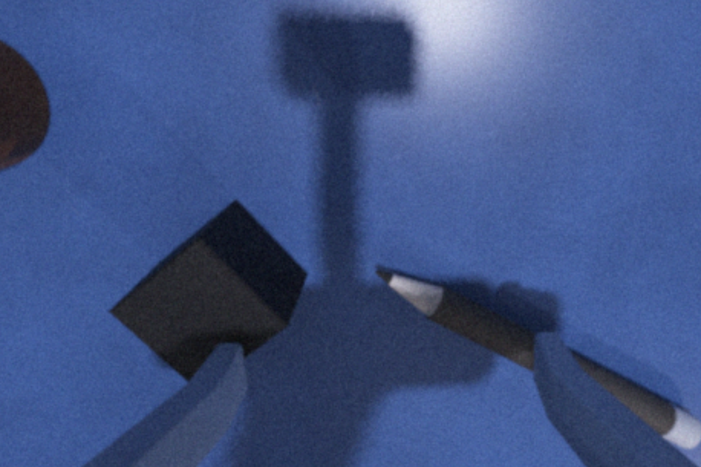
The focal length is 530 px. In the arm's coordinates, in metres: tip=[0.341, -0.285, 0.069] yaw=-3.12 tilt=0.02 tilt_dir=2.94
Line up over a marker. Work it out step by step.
Marker: pixel (521, 351)
Spot straight below the gripper: (392, 295)
Gap right in the picture ≈ 0.047 m
Gap up in the picture ≈ -0.018 m
Picture right, in the arm's axes = (cos(yaw), sin(yaw)) = (cos(-3.12), sin(-3.12)) = (-1.000, -0.022)
Picture up, in the arm's axes = (-sin(yaw), cos(yaw)) = (0.022, -1.000)
Move = gap right × picture right + gap up × picture up = 0.047 × (-1.000, -0.022) + (-0.018) × (0.022, -1.000) = (-0.047, 0.017) m
New position = tip + move = (0.341, -0.285) + (-0.047, 0.017) = (0.294, -0.268) m
Distance to move = √((-0.047)² + 0.017²) = 0.050 m
Lined up already (within 0.02 m)? 0.050 ≥ 0.02, so no
